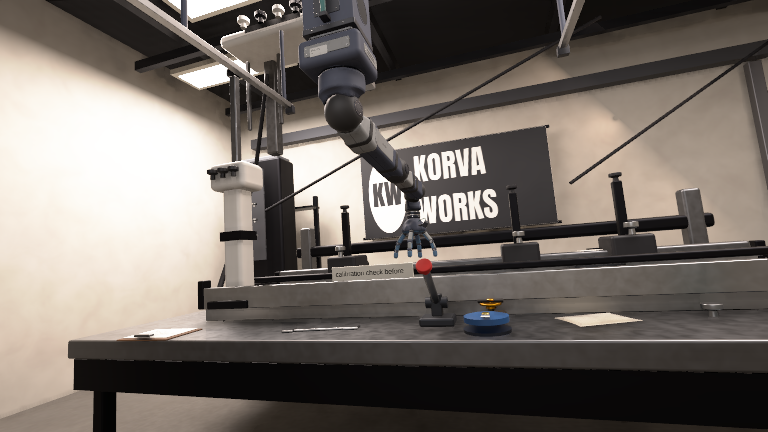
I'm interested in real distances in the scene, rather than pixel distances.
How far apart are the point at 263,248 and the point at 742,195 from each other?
6138mm

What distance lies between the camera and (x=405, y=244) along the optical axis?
2.657 metres

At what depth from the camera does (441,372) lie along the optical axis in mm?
1321

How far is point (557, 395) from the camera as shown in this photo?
120.2 cm

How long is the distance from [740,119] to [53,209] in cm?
799.0

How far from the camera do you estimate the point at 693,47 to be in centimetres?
451.1

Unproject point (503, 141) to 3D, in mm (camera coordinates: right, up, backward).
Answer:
(1698, 1059, -4932)

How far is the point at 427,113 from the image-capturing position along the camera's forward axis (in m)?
5.330

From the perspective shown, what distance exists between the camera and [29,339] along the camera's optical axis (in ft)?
10.971

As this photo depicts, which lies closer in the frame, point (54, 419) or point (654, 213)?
point (54, 419)

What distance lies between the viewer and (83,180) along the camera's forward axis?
12.921 feet

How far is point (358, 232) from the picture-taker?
5.660 m

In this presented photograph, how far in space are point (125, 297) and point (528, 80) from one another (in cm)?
612.0

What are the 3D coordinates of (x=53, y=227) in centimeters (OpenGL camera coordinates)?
(-344.8, -12.0, -362.1)

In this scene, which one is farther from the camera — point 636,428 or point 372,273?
point 636,428

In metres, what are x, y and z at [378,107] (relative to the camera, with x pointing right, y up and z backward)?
(-0.091, 1.795, -5.740)

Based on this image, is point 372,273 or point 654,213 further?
point 654,213

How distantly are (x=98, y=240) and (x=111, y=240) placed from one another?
0.145 metres

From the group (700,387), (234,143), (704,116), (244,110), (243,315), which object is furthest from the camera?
(244,110)

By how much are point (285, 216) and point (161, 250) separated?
1718 millimetres

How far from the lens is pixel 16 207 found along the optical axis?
3.353 m

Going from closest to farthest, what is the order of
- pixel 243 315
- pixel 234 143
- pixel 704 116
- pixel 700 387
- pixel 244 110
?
pixel 700 387 → pixel 243 315 → pixel 234 143 → pixel 704 116 → pixel 244 110

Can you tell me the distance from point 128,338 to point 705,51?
256.00 inches
